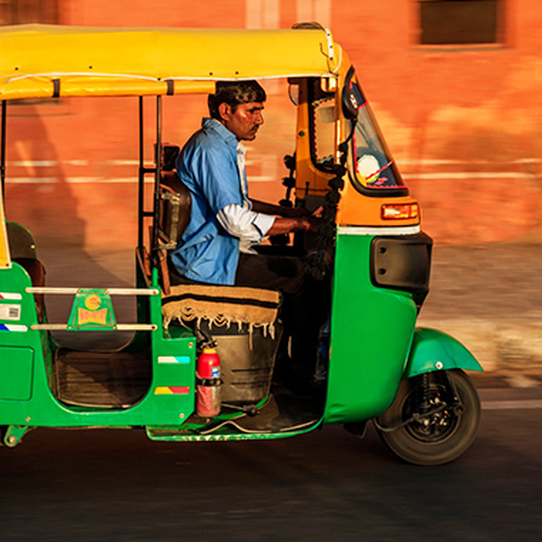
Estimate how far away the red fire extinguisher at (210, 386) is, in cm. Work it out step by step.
Endpoints: (209, 346), (207, 418)
Real size: about 28.7 cm
Apparent size = sqrt((209 - 207)^2 + (418 - 346)^2) = 72 px
Focal length: about 1230 px
Depth = focal length * real size / apparent size = 1230 * 28.7 / 72 = 490.3 cm
